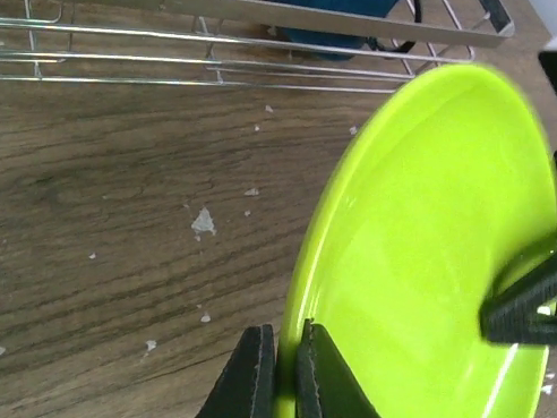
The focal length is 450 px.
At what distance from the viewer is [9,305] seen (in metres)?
0.216

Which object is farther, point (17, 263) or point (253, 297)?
point (253, 297)

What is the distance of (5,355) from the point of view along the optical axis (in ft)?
0.682

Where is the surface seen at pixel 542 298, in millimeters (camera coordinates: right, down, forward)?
(97, 33, 162)

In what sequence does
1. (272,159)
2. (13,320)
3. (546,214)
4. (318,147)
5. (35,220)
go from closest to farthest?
(546,214) → (13,320) → (35,220) → (272,159) → (318,147)

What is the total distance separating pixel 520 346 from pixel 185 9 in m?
0.205

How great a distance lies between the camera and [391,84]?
41.8 centimetres

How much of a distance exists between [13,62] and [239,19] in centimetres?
14.8

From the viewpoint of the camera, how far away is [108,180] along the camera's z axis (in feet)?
0.859

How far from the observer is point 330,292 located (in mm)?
123

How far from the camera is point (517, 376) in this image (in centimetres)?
17.6

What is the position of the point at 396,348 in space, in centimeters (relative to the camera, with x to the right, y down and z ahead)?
(3.9, 4.6, 14.8)

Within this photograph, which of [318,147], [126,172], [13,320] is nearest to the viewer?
[13,320]

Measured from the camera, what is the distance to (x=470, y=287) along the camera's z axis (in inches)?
6.78

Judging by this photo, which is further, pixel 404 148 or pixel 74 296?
pixel 74 296

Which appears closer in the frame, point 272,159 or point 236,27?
point 272,159

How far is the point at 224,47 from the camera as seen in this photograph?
1.129 ft

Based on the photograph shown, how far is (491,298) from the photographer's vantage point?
17.9 cm

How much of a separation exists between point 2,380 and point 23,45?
0.637ft

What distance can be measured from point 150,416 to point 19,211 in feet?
0.412

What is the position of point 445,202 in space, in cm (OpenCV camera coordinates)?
(5.9, -0.2, 15.6)

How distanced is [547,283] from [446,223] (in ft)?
0.142

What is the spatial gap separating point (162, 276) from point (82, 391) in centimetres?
6.8
